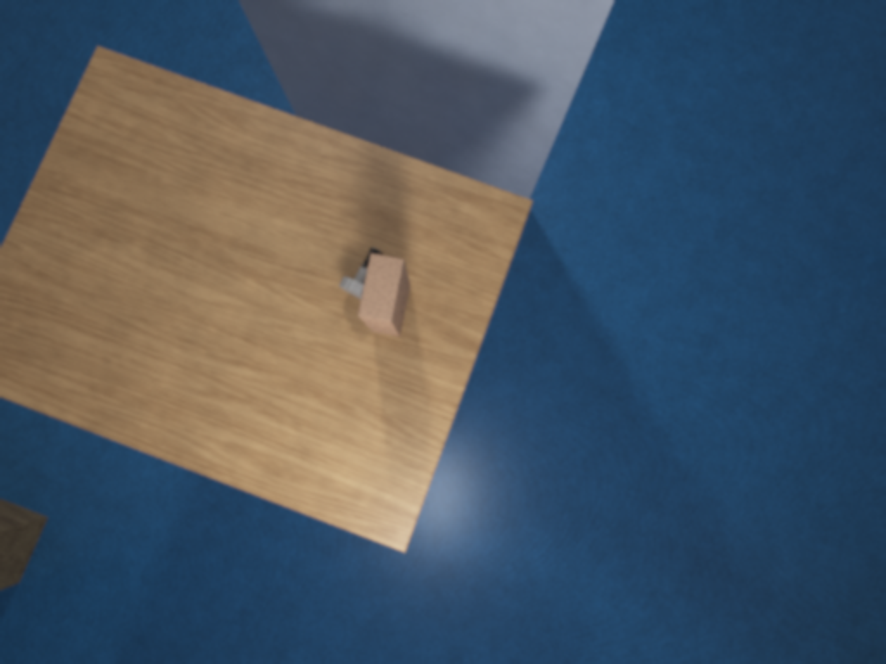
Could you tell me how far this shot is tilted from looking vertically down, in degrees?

About 7 deg.

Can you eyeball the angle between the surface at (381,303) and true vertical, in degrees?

About 90 deg.

